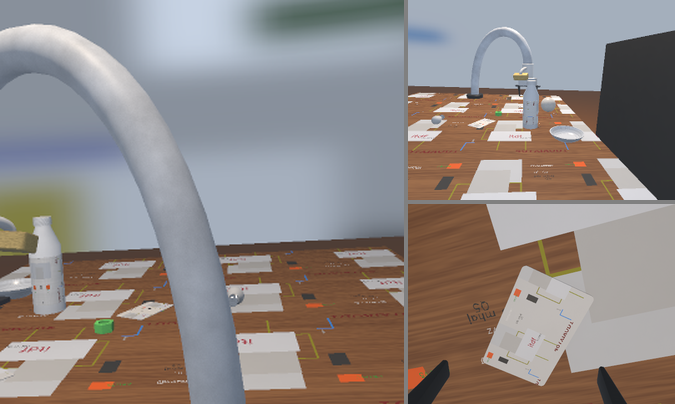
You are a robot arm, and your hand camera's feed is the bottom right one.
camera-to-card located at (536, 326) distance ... 6.0 inches
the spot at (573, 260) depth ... 5.4 inches
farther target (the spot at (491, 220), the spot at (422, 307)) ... the spot at (422, 307)
